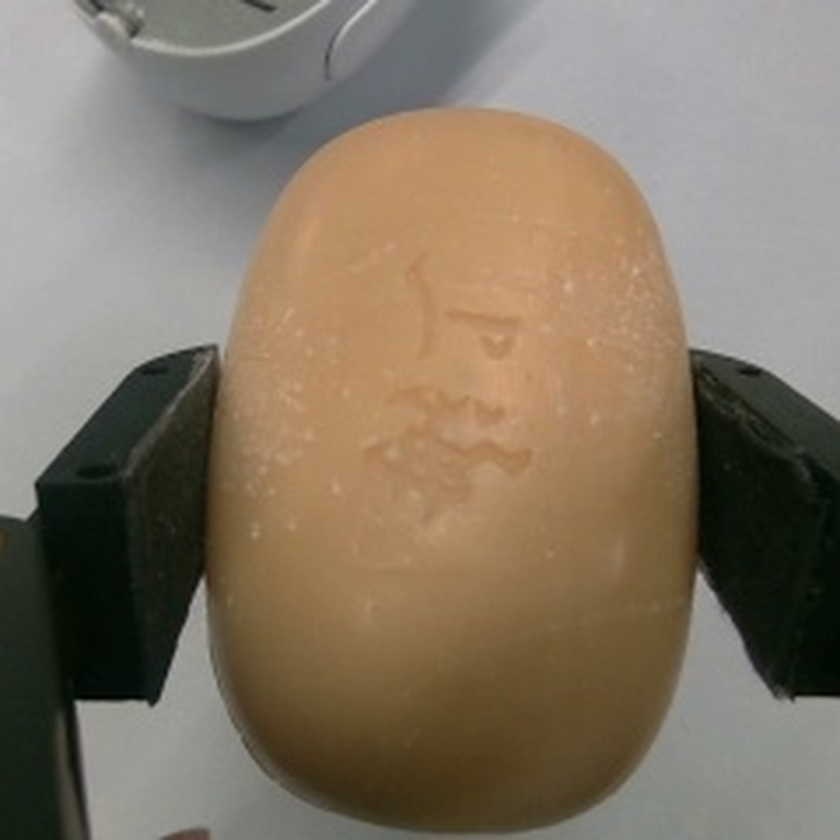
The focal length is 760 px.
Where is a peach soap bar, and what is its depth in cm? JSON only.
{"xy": [449, 561], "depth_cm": 7.8}
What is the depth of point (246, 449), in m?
0.090
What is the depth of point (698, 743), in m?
0.178
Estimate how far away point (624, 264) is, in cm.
9.4
